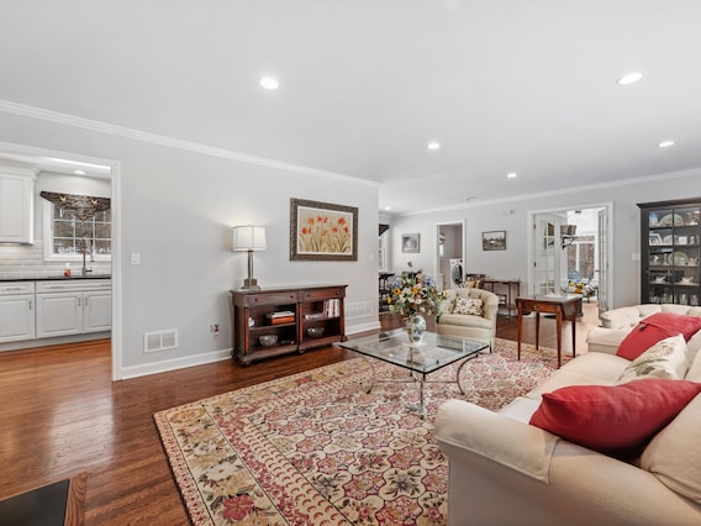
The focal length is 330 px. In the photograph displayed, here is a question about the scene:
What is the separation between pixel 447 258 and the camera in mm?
9507

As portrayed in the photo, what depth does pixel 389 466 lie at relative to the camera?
1.86 metres

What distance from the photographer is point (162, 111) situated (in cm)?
288

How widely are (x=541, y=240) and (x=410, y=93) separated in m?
5.26

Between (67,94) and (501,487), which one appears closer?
(501,487)

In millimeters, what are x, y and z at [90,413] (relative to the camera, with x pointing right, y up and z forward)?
(-1983, -1149, 2645)

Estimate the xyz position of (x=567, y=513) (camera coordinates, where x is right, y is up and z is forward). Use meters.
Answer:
(0.62, -0.71, 0.91)

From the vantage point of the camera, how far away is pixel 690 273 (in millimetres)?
4205

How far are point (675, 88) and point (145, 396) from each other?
4.80m

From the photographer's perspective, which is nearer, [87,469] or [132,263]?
[87,469]

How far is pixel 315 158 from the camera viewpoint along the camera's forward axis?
4.14 meters

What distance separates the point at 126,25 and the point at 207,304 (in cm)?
269

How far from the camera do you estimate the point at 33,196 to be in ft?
16.1

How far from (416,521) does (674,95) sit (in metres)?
3.37

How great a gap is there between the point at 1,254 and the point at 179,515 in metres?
5.28

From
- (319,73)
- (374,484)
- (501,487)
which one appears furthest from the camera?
(319,73)

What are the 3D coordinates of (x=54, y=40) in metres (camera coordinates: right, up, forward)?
(-1.68, 1.28, 1.98)

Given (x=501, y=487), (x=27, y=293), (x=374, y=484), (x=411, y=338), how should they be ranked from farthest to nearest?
1. (x=27, y=293)
2. (x=411, y=338)
3. (x=374, y=484)
4. (x=501, y=487)

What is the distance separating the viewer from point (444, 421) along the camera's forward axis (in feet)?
3.84

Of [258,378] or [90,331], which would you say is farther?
[90,331]

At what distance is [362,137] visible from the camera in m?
3.39

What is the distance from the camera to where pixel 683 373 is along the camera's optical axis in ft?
4.79

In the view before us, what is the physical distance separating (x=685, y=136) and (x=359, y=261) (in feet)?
13.2
